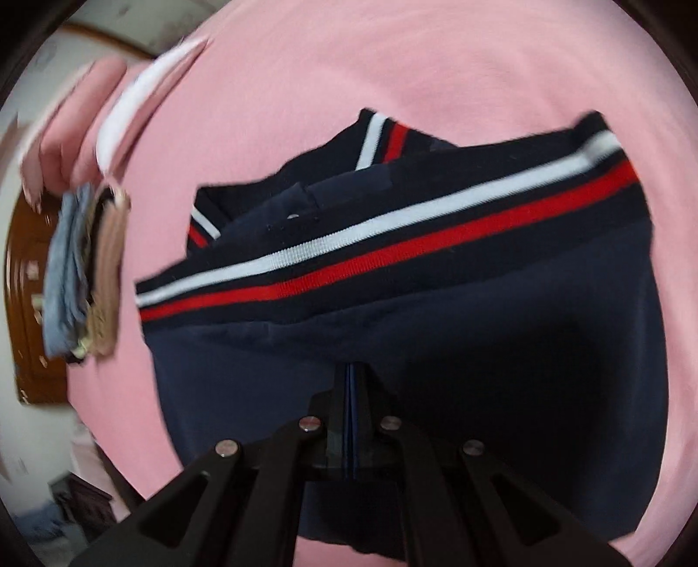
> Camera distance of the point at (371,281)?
about 124 mm
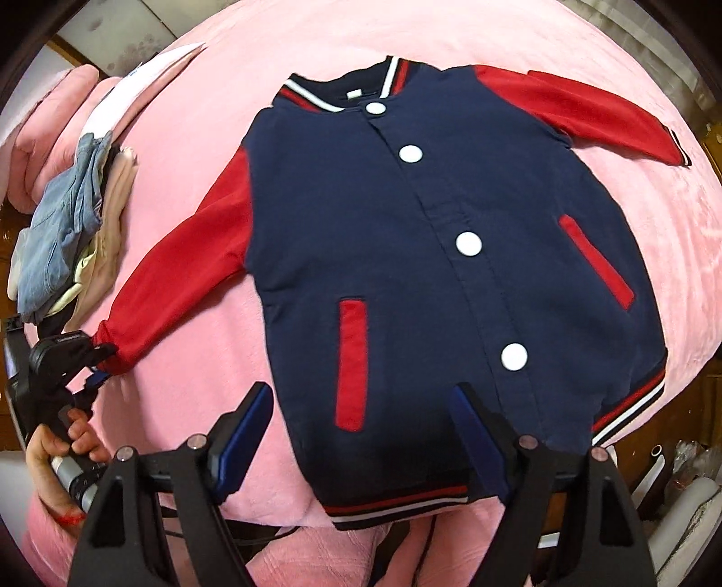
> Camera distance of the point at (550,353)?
about 148 mm
